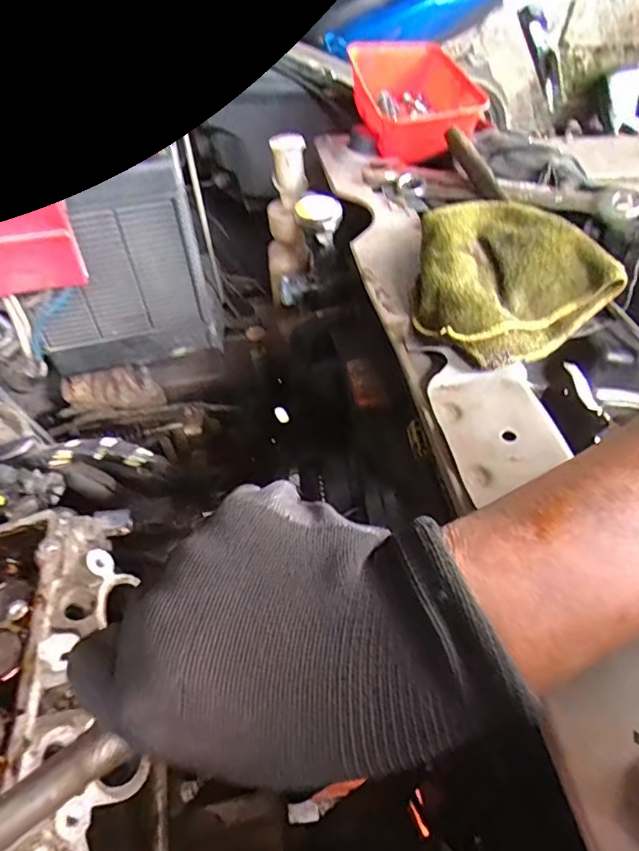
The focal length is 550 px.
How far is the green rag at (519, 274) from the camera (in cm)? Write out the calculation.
Opposite edges: (417, 283), (627, 283)
Real size ≈ 14.5 cm
Size in the image = 627 − 417 = 210 px
Distance from the camera = focal length × real size / size in the image = 550 × 14.5 / 210 = 38.0 cm
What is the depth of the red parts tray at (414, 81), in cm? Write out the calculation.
Opposite edges: (354, 104), (490, 104)
Real size ≈ 14.8 cm
Size in the image = 490 − 354 = 136 px
Distance from the camera = focal length × real size / size in the image = 550 × 14.8 / 136 = 59.9 cm
